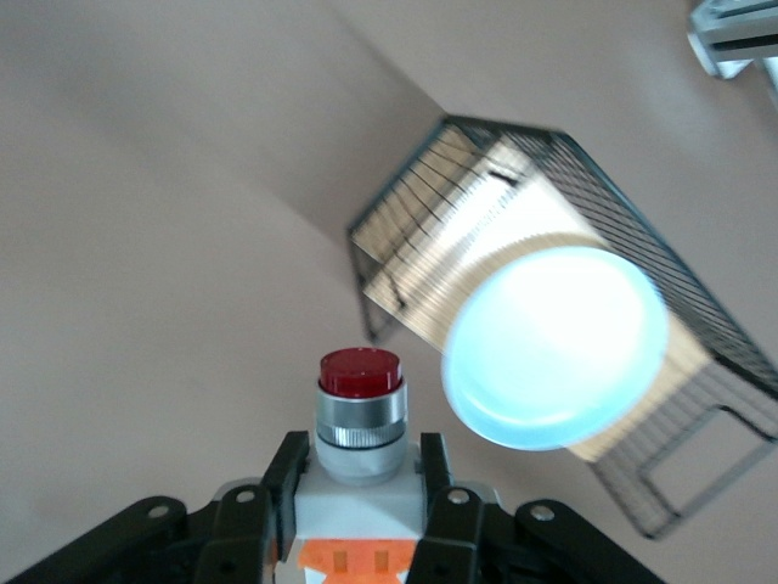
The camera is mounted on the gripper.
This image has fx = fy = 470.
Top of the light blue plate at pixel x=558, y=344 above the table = 0.17 metres
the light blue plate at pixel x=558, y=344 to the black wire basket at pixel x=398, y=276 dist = 0.15 metres
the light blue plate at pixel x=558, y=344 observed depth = 0.40 metres
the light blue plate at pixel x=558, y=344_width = 0.19 metres
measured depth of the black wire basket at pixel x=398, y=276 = 0.35 metres
